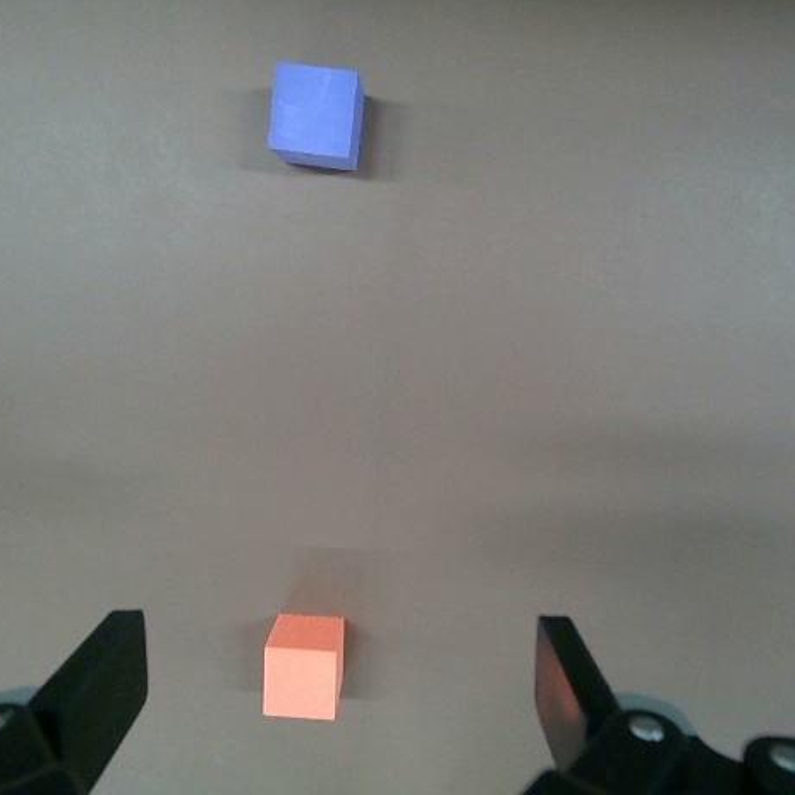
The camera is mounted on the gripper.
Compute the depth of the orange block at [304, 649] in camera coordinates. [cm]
55
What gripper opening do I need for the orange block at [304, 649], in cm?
7
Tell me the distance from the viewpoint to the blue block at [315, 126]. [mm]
477
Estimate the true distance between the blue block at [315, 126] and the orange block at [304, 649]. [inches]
16
